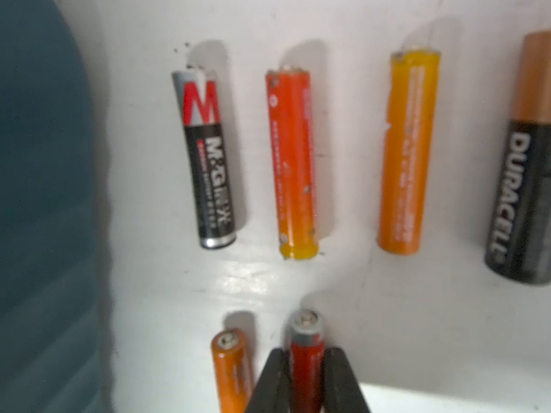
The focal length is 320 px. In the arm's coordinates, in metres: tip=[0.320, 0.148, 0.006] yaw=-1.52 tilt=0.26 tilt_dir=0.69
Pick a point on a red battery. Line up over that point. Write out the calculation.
Red battery: pixel (305, 389)
Where the gripper would land: (298, 367)
Gap right in the image ≈ 0.003 m
Gap up in the image ≈ 0.001 m
Image right, in the arm's axes = (cos(yaw), sin(yaw)) = (cos(-1.52), sin(-1.52)) = (0.051, -0.999)
Image up, in the arm's axes = (-sin(yaw), cos(yaw)) = (0.999, 0.051)
Move = gap right * image right + gap up * image up = 0.003 * (0.051, -0.999) + 0.001 * (0.999, 0.051) = (0.001, -0.003) m
New position = tip + move = (0.320, 0.148) + (0.001, -0.003) = (0.321, 0.145) m
Length of the move = sqrt(0.001^2 + (-0.003)^2) = 0.003 m
Lined up before the move (within 0.02 m)? 0.003 < 0.02, so yes
